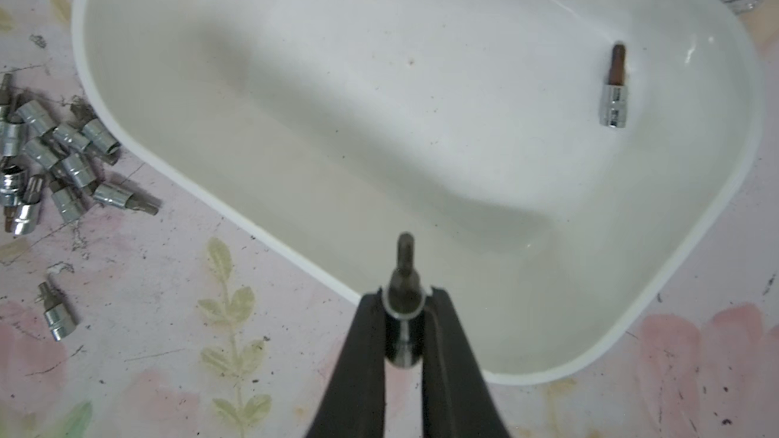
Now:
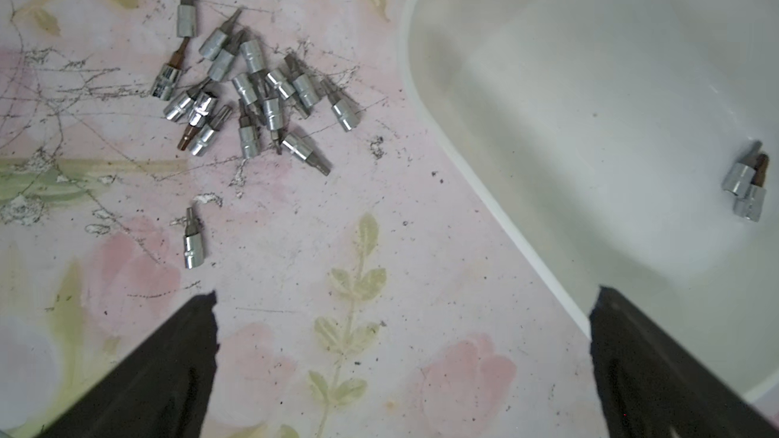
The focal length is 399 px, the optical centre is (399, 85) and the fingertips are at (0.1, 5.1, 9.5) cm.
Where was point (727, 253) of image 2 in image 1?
[604, 170]
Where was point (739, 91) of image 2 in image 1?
out of view
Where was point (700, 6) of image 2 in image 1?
out of view
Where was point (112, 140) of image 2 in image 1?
out of view
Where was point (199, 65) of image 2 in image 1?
out of view
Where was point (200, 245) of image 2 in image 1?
[66, 314]
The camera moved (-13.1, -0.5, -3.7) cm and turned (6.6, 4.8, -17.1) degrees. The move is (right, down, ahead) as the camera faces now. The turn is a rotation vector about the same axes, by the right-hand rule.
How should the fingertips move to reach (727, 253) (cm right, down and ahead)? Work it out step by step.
In image 1: (604, 170)
Lens distortion: small
Corrected for the turn = (604, 170) rotated by (-6.6, -4.8, 17.1) degrees = (531, 268)
Shift in x = 531 - 727 = -196 px
Pixels from centre = 531 - 399 = 132 px
Depth = (focal length × move right - pixels from centre × move ahead) / shift = (399 × (-13.1) - 132 × (-3.7)) / (-196) = (-5226.9 - (-488.4)) / (-196) = -4738.5 / (-196) = 24.2 cm
Right of the camera ≈ 20.0 cm
Down from the camera ≈ 9.6 cm
Offset = (right, down, depth) - fingertips = (20.0, 9.6, 24.2) - (0.1, 5.1, 9.5) = (19.9, 4.5, 14.7) cm
Would closing now pinch that exact spot? no
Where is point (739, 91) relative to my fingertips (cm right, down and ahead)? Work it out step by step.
In image 1: out of view, so can't triangulate
Depth by eye ≈ 23.4 cm
Right of the camera = (x - centre x) × depth / focal length = (739 - 399) × 23.4 / 399 = 19.9 cm
Down from the camera = (y - centre y) × depth / focal length = (91 - 85) × 23.4 / 399 = 0.4 cm
Offset = (right, down, depth) - fingertips = (19.9, 0.4, 23.4) - (0.1, 5.1, 9.5) = (19.8, -4.7, 13.9) cm
Would closing now pinch that exact spot? no
